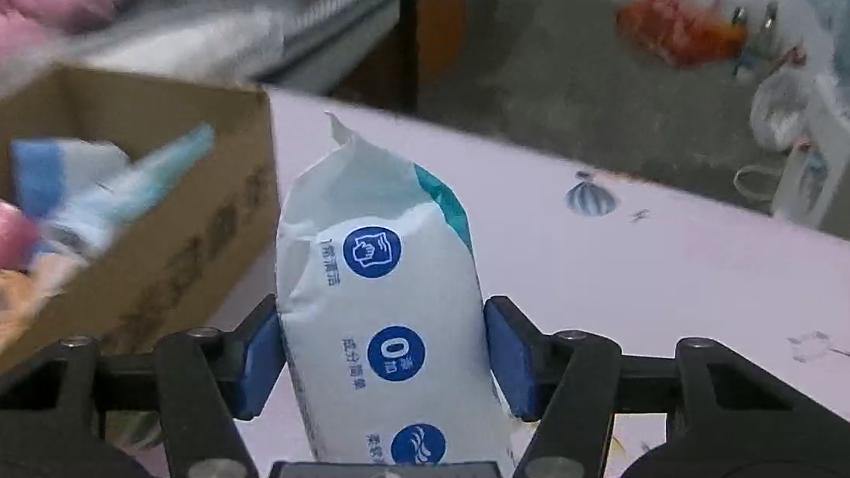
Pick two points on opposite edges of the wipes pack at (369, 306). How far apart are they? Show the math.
True size ≈ 4.1 cm
Edge pixels: (282, 325), (478, 283)
Size in pixels = √((478 − 282)² + (325 − 283)²) = 200 px
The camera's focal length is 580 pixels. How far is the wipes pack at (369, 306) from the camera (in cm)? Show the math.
Depth = focal length × true size ÷ size in pixels = 580 × 4.1 ÷ 200 = 11.9 cm
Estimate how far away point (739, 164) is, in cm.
128.1
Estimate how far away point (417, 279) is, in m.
0.113
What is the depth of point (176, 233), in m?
0.291
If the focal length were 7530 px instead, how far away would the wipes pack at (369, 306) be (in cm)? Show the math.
Depth = focal length × true size ÷ size in pixels = 7530 × 4.1 ÷ 200 = 154.4 cm
